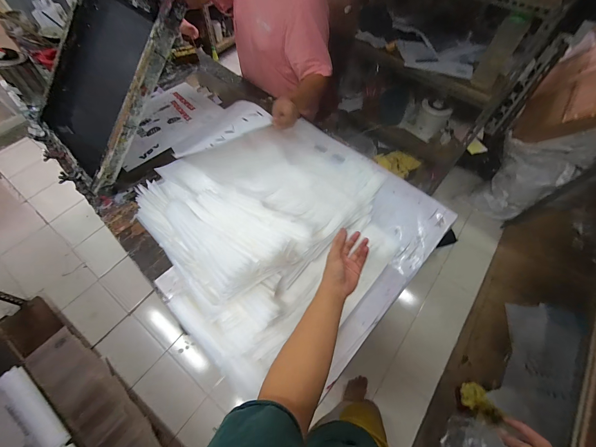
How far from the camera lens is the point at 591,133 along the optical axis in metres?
1.097

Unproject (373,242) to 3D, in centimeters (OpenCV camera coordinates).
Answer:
(20.1, 5.2, 70.5)

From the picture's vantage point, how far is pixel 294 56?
2.841ft

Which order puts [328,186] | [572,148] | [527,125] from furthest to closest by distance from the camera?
[527,125]
[572,148]
[328,186]

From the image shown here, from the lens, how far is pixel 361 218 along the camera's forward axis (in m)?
0.736

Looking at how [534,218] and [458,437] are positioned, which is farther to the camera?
[534,218]

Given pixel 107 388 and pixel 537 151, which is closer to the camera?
pixel 107 388

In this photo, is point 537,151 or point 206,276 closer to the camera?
point 206,276

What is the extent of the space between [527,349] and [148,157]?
1.738 m

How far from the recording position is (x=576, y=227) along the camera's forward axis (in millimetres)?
1361

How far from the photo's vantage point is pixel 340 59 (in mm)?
1554

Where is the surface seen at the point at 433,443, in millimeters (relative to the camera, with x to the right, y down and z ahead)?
(542, 881, 1063)

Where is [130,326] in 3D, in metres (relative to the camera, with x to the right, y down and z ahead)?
(-0.868, 0.535, 1.377)

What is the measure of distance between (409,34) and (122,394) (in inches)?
83.73

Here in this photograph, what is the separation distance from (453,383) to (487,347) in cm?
24.0

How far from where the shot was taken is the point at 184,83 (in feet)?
3.574

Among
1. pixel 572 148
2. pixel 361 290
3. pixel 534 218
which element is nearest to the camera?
pixel 361 290

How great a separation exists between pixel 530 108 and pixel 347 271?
59.43 inches

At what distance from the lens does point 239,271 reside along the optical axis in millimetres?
518

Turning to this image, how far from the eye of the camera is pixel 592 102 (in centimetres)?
108.6

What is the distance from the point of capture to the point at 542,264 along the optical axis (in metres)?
1.495

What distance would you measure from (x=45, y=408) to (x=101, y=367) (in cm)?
46.1

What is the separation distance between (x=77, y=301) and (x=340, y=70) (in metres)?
1.934
